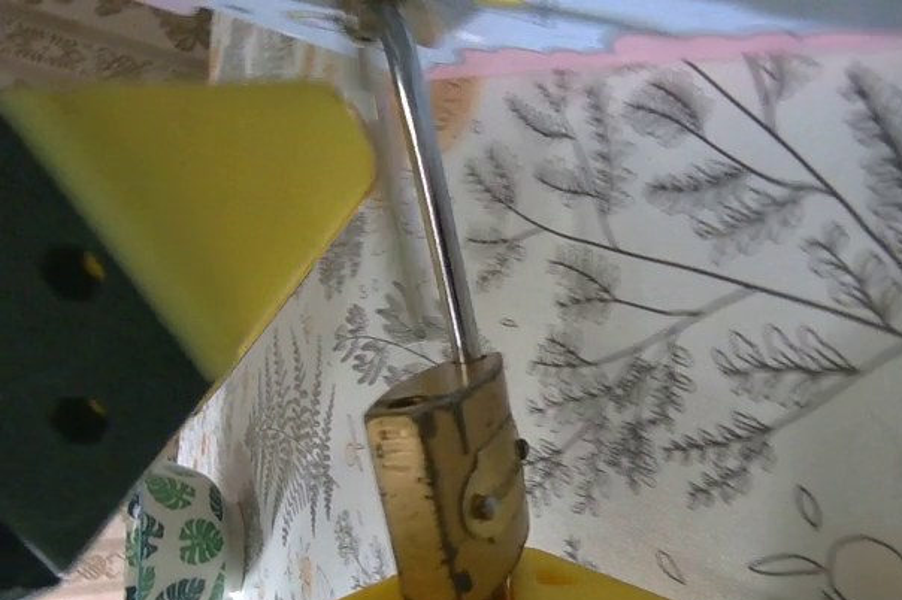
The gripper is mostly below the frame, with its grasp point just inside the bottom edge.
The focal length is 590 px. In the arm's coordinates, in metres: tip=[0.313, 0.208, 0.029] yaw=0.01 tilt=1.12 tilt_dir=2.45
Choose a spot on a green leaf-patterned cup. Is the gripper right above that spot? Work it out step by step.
Green leaf-patterned cup: at (179, 567)
Where the gripper would land: (577, 567)
Error right in the image ≈ -0.252 m
Error up in the image ≈ -0.030 m
Image right, in the arm's axes = (cos(yaw), sin(yaw)) = (cos(0.01), sin(0.01)) = (1.000, 0.010)
Image up, in the arm's axes = (-sin(yaw), cos(yaw)) = (-0.010, 1.000)
Move = error right × image right + error up × image up = -0.252 × (1.000, 0.010) + (-0.030) × (-0.010, 1.000) = (-0.252, -0.033) m
Target = tip + move = (0.313, 0.208) + (-0.252, -0.033) = (0.061, 0.175) m
Length of the move = √((-0.252)² + (-0.033)²) = 0.254 m
Lined up (within 0.02 m)? 0.254 ≥ 0.02, so no
